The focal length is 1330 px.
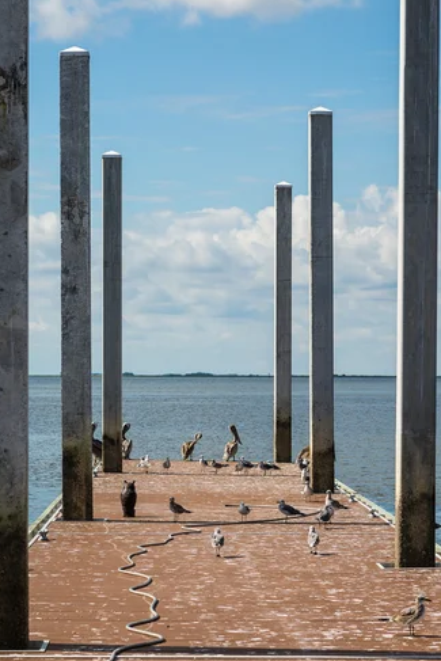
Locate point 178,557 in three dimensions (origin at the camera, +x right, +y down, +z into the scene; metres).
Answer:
(-0.50, 2.71, 15.89)

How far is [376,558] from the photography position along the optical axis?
52.1 ft

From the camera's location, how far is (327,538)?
1796 centimetres

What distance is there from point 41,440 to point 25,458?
57.8 m

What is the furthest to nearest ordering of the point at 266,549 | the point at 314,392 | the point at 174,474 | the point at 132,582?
the point at 174,474 → the point at 314,392 → the point at 266,549 → the point at 132,582

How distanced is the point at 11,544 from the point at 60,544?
6.58 meters

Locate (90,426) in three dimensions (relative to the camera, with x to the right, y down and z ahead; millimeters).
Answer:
(-1840, 1361, 18798)

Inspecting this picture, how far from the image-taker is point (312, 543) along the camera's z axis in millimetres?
16075

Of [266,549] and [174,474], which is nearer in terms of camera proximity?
[266,549]

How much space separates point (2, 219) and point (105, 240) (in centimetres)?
1695

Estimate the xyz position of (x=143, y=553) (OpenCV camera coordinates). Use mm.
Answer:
(-942, 2710, 16186)

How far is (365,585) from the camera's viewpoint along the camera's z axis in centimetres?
1374

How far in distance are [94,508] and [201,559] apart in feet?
19.7

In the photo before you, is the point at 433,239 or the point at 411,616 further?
the point at 433,239

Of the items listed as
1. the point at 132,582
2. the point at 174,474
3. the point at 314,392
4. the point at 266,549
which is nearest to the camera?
the point at 132,582

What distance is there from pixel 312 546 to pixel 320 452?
7.68 m

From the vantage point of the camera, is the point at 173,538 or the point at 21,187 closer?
the point at 21,187

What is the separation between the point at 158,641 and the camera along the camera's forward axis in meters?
10.7

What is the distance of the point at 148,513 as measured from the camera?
20.8m

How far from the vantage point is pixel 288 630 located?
11244 mm

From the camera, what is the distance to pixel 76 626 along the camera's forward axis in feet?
37.3

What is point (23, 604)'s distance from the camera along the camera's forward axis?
1043cm

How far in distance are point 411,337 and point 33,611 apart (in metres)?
5.31
